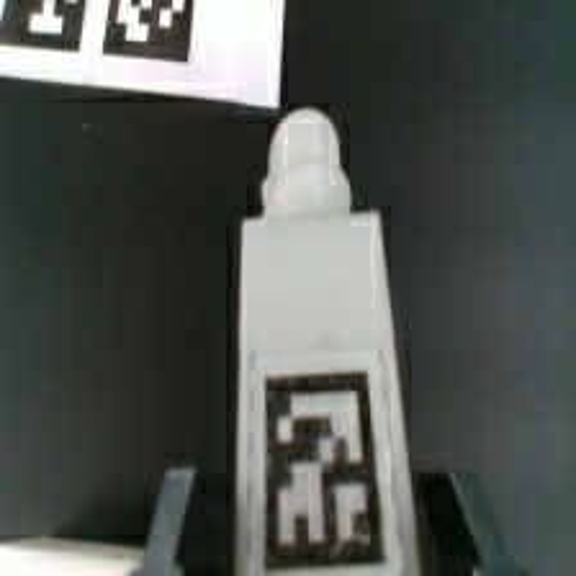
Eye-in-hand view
Query: Work out how far the point at [366, 183] is from the camera's viewpoint. Answer in cm. Tell me briefly.
Result: The camera is 20.4 cm from the point at [366, 183].
Query: From this vantage point, how far off is the point at [561, 284]? Answer in cm. Tell me briefly.
Result: It's roughly 19.3 cm from the lens.
Query: i need the depth for the point at [423, 271]
Answer in cm. Tell me briefly.
Result: Maybe 19.6 cm.
Query: How far are the point at [366, 183] and the point at [423, 271] from each other? Answer in cm. Tell me briefly.
Result: ~3.7 cm
Query: Give the 3D distance separating the point at [510, 250] and the point at [150, 510]. Answer in cm. Tell me briefly.
Result: My estimate is 18.2 cm.
Query: Is the point at [510, 250] out past 40 cm from the camera? Answer yes or no.
Result: No
